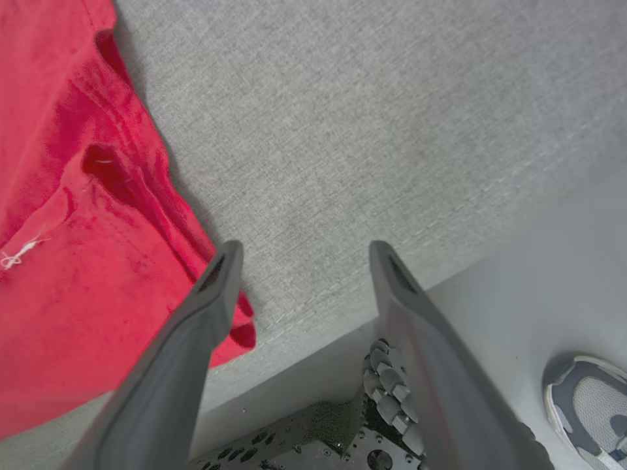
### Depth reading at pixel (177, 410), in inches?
Roughly 2.4 inches.

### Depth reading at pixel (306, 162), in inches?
Roughly 5.5 inches.

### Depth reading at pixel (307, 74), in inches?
Roughly 5.3 inches.

